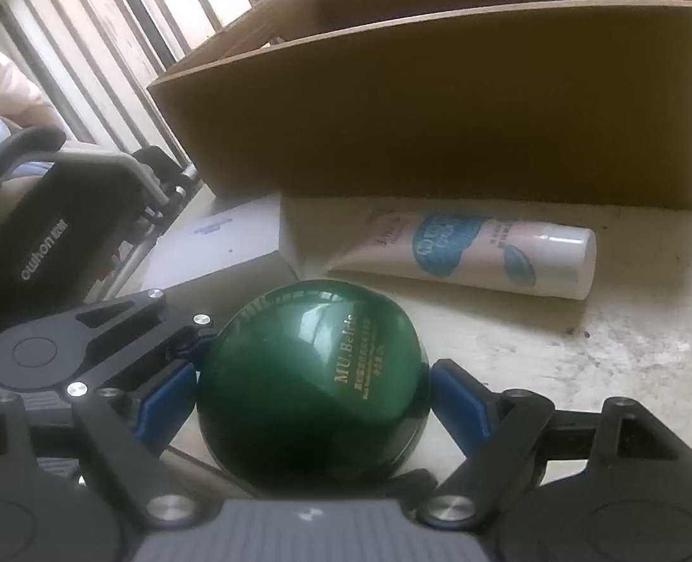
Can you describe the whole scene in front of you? My gripper is closed around a shiny green rounded container with gold lettering, above a pale, somewhat marked surface. Behind it are a small white carton and a pale pink and white squeeze tube with blue patches, with a large brown box at the back. On the left there's some black equipment with a metal bar, and vertical bars or slats behind it.
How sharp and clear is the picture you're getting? It's rather soft and hazy, though the larger objects are still easy to make out.
Which is closer to where the photo was taken from, the spot at pixel [503, 260] or the glossy green round jar at [313, 388]? glossy green round jar at [313, 388]
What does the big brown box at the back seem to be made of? It seems to be made of cardboard.
